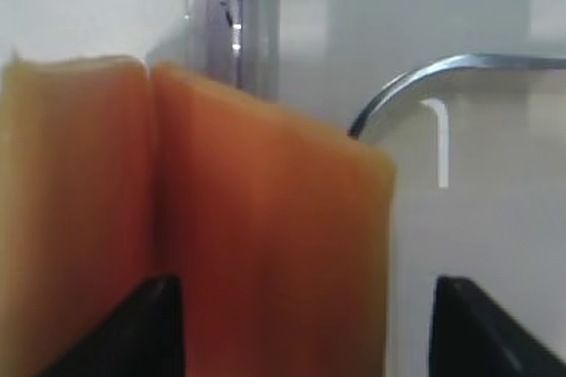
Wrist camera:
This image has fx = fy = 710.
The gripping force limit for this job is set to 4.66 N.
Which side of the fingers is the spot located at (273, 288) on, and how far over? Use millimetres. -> left by 6mm
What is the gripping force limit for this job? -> 4.66 N
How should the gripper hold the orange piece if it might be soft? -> Gently, with light pressure
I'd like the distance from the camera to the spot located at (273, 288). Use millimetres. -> approximately 118mm
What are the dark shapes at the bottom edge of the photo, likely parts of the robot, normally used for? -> Gripping and holding things
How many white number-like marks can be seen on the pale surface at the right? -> One
